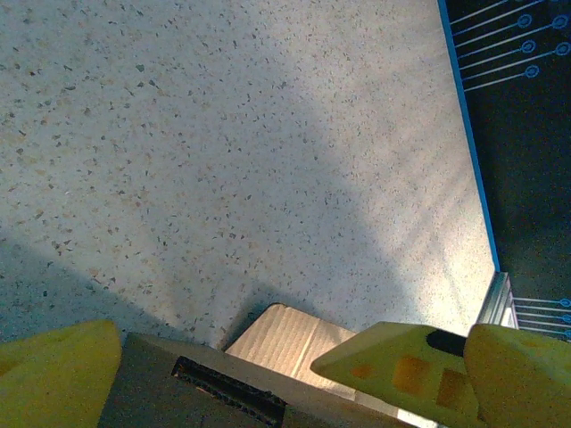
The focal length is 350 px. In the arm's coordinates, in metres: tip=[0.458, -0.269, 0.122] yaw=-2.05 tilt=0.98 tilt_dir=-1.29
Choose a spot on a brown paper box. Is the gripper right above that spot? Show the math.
Brown paper box: at (290, 343)
Going straight down, the gripper lands at: (127, 304)
Error right in the picture: about 0.108 m
Error up in the picture: about -0.034 m
Picture right, in the arm's axes = (cos(yaw), sin(yaw)) = (cos(-2.05), sin(-2.05)) = (-0.461, -0.887)
Picture up, in the arm's axes = (-sin(yaw), cos(yaw)) = (0.887, -0.461)
Move = error right * picture right + error up * picture up = 0.108 * (-0.461, -0.887) + (-0.034) * (0.887, -0.461) = (-0.080, -0.080) m
Target = tip + move = (0.458, -0.269) + (-0.080, -0.080) = (0.378, -0.349) m
Distance to move = sqrt((-0.080)^2 + (-0.080)^2) = 0.113 m
Lined up (within 0.02 m)? 0.113 >= 0.02, so no
